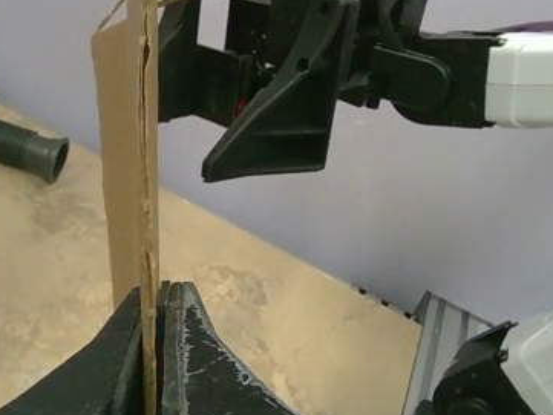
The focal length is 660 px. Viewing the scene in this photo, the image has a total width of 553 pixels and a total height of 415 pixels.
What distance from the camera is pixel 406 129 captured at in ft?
2.50

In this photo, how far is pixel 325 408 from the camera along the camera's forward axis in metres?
0.61

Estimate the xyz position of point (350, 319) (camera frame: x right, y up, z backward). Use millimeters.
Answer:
(78, -122, -740)

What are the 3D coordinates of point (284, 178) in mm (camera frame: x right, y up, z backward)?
(7, 37, -829)

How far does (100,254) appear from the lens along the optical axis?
67.1 cm

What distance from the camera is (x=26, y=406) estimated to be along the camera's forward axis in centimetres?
8.2

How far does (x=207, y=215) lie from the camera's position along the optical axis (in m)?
0.81

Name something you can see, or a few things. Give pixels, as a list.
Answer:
- sheet (141, 118)

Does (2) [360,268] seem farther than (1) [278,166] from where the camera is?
Yes

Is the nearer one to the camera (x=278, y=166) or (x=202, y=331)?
(x=202, y=331)

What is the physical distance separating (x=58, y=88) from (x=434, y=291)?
0.56 meters

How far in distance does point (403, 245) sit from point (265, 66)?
447 mm

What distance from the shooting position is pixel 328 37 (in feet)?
1.18

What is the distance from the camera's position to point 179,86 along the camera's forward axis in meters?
0.44

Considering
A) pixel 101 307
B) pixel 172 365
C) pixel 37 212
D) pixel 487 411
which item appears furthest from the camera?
pixel 37 212

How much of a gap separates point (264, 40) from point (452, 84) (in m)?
0.12

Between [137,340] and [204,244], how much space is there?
65.0 centimetres

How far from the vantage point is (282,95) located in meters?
0.36
